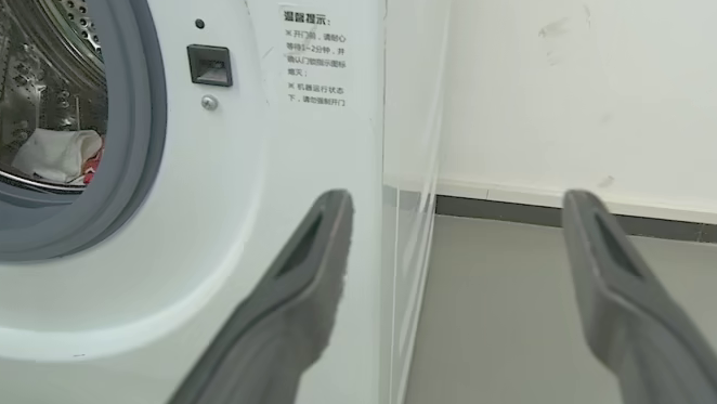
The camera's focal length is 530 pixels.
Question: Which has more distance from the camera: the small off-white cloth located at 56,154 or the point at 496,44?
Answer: the point at 496,44

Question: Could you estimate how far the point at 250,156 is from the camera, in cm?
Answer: ~33.0 cm

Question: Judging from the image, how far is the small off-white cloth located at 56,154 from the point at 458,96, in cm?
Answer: ~58.3 cm

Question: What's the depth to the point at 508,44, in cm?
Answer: ~83.6 cm

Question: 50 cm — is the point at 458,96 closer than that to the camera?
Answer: no

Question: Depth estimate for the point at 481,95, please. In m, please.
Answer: ~0.895 m

